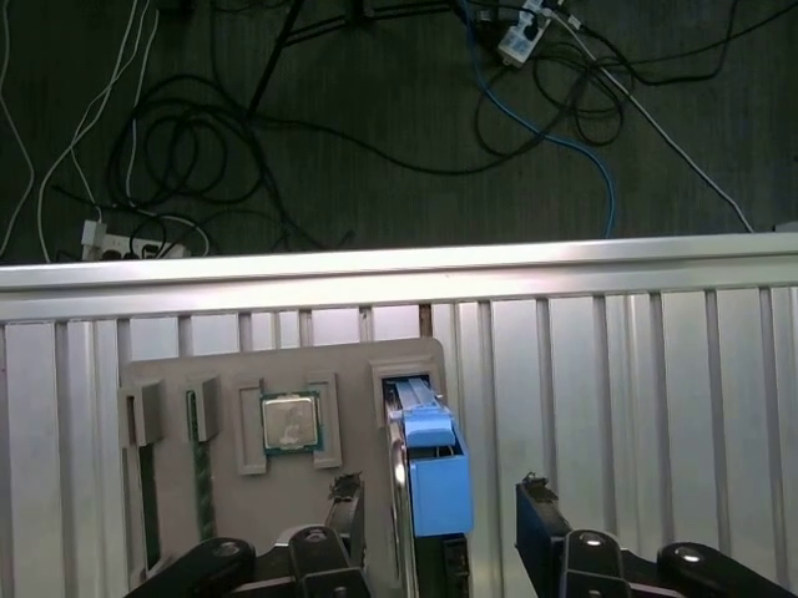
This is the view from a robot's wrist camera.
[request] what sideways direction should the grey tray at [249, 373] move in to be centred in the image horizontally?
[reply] right
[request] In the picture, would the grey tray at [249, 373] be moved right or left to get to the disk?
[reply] right
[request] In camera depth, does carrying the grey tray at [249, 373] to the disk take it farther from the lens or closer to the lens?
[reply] closer
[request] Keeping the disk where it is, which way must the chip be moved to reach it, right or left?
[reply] right
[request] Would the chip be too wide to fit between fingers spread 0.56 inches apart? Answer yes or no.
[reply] yes
